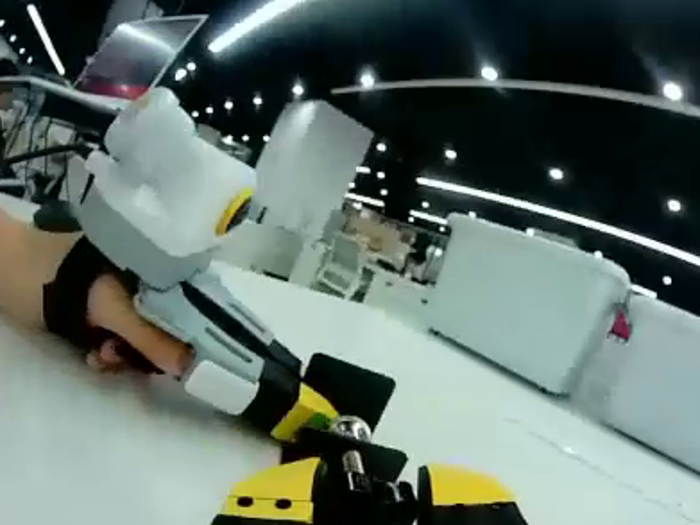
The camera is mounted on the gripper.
Tell me the distance from the camera to the laptop at (133, 58). I need it in inches.
24.2

Please compare point (147, 370) and the knob at (360, 518) and say which is nearer to the camera.
knob at (360, 518)

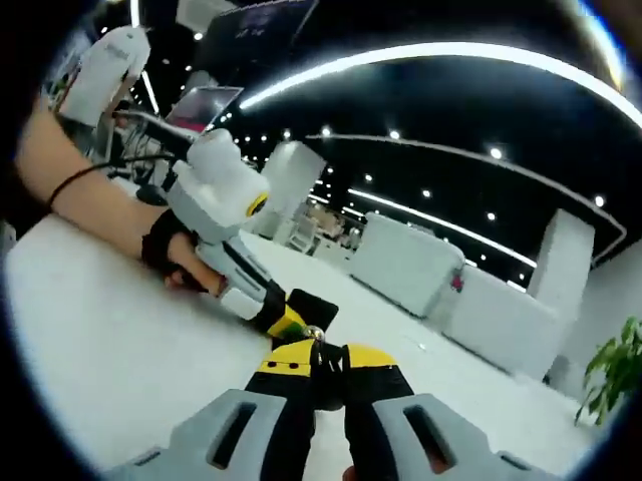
Tell me the distance from the camera to point (224, 162). I need it in inches.
5.3

Please compare point (473, 143) and point (388, 128) and say which is nearer to the camera.
point (473, 143)

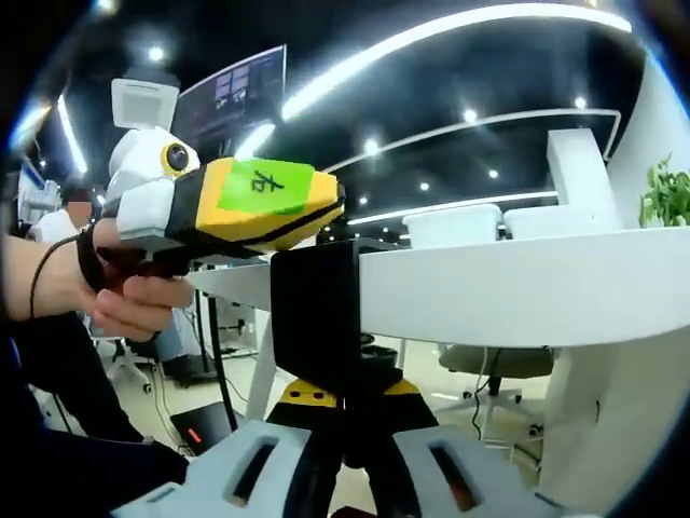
Tell me the distance from the camera to the black clamp at (316, 324). I need it in inches.
3.0

Please compare point (406, 111) and point (193, 413) and say which is nearer to the camera.
point (193, 413)

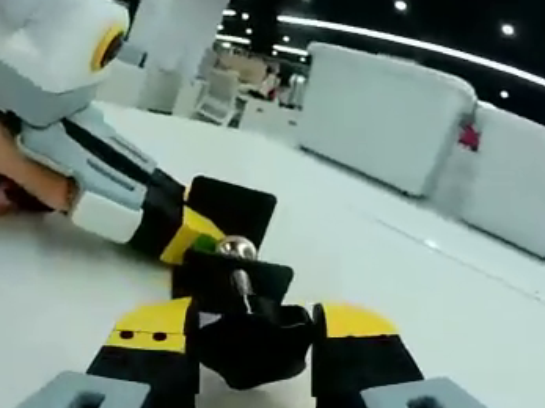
Tell me the distance from the camera to point (179, 165). I need it in inches.
14.5

Please compare the clamp at (234, 203) and the knob at (250, 347) and say which is nearer to the camera.
knob

